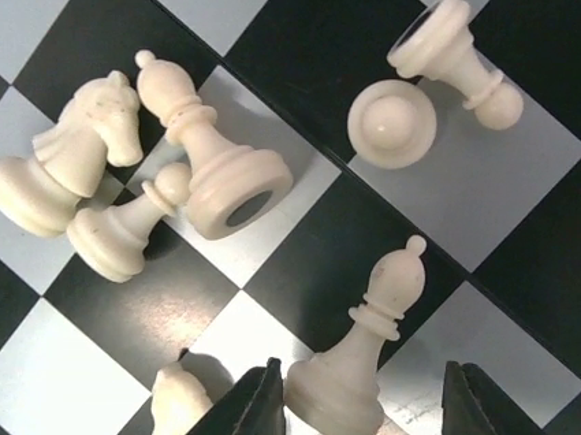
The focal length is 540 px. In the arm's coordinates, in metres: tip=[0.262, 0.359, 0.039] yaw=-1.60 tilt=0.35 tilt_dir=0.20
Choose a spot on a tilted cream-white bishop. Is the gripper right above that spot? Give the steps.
Tilted cream-white bishop: pixel (367, 349)
Where the gripper would land: (362, 392)
Gap right in the image ≈ 0.001 m
Gap up in the image ≈ 0.007 m
Image right, in the arm's axes = (cos(yaw), sin(yaw)) = (cos(-1.60), sin(-1.60)) = (-0.029, -1.000)
Image up, in the arm's axes = (-sin(yaw), cos(yaw)) = (1.000, -0.029)
Move = gap right · image right + gap up · image up = 0.001 · (-0.029, -1.000) + 0.007 · (1.000, -0.029) = (0.007, -0.001) m
New position = tip + move = (0.262, 0.359) + (0.007, -0.001) = (0.269, 0.358) m
Distance to move = √(0.007² + (-0.001)²) = 0.007 m
Lined up (within 0.02 m)? 0.007 < 0.02, so yes
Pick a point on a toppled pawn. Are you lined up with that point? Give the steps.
Toppled pawn: pixel (462, 55)
Where the gripper would land: (362, 392)
Gap right in the image ≈ 0.017 m
Gap up in the image ≈ 0.058 m
Image right, in the arm's axes = (cos(yaw), sin(yaw)) = (cos(-1.60), sin(-1.60)) = (-0.029, -1.000)
Image up, in the arm's axes = (-sin(yaw), cos(yaw)) = (1.000, -0.029)
Move = gap right · image right + gap up · image up = 0.017 · (-0.029, -1.000) + 0.058 · (1.000, -0.029) = (0.058, -0.019) m
New position = tip + move = (0.262, 0.359) + (0.058, -0.019) = (0.320, 0.340) m
Distance to move = √(0.058² + (-0.019)²) = 0.061 m
Lined up (within 0.02 m)? 0.061 ≥ 0.02, so no
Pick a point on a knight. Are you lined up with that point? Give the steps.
Knight: pixel (59, 164)
Where the gripper would land: (362, 392)
Gap right in the image ≈ -0.055 m
Gap up in the image ≈ 0.040 m
Image right, in the arm's axes = (cos(yaw), sin(yaw)) = (cos(-1.60), sin(-1.60)) = (-0.029, -1.000)
Image up, in the arm's axes = (-sin(yaw), cos(yaw)) = (1.000, -0.029)
Move = gap right · image right + gap up · image up = -0.055 · (-0.029, -1.000) + 0.040 · (1.000, -0.029) = (0.042, 0.054) m
New position = tip + move = (0.262, 0.359) + (0.042, 0.054) = (0.304, 0.413) m
Distance to move = √(0.042² + 0.054²) = 0.068 m
Lined up (within 0.02 m)? 0.068 ≥ 0.02, so no
